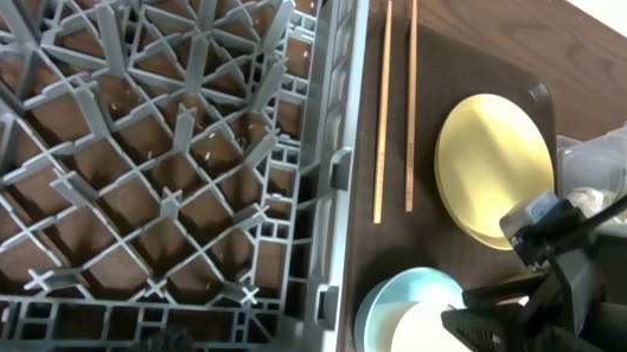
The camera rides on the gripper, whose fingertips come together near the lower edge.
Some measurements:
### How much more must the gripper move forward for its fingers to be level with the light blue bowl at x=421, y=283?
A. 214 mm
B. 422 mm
A. 214 mm

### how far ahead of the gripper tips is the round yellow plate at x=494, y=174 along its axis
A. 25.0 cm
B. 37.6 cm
B. 37.6 cm

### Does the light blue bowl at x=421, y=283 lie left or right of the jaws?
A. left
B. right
B. right

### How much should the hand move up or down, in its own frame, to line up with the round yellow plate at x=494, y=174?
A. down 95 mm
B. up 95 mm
A. down 95 mm

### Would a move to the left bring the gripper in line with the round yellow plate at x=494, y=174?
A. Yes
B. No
B. No

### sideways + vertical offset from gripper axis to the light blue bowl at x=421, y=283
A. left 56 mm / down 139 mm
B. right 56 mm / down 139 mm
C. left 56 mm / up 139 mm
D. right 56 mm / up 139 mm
B. right 56 mm / down 139 mm

